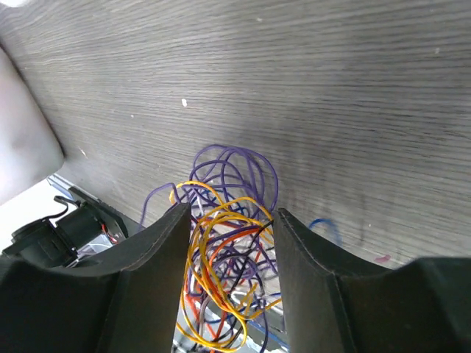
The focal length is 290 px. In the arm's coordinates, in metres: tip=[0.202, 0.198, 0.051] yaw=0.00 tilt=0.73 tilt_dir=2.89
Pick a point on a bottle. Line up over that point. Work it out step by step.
Bottle: pixel (32, 156)
Where the gripper would land: (273, 176)
Offset right in the picture ≈ -0.378 m
Offset up in the picture ≈ -0.141 m, after correcting for the viewing angle (in raw pixels, the point is above the landing spot)
Picture right, in the arm's axes = (cos(yaw), sin(yaw)) = (cos(0.00), sin(0.00)) = (1.000, 0.000)
Picture up, in the arm's axes = (-sin(yaw), cos(yaw)) = (0.000, 1.000)
Move = offset right × picture right + offset up × picture up = -0.378 × (1.000, 0.000) + (-0.141) × (0.000, 1.000) = (-0.378, -0.141) m
New position = tip + move = (0.202, 0.198) + (-0.378, -0.141) = (-0.176, 0.057) m
Distance to move = √((-0.378)² + (-0.141)²) = 0.403 m
Already lined up (within 0.02 m)? 0.403 ≥ 0.02, so no
